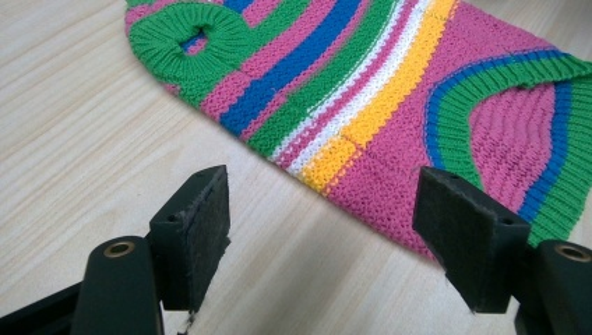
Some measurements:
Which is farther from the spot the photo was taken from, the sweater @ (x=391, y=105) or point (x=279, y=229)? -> sweater @ (x=391, y=105)
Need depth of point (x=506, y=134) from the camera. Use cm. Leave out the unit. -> 15.5
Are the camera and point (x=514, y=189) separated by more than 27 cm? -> no
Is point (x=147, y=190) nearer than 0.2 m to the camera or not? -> yes
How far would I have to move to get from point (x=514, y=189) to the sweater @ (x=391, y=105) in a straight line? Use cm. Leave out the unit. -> 7.3
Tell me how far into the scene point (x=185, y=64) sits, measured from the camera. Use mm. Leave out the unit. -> 163
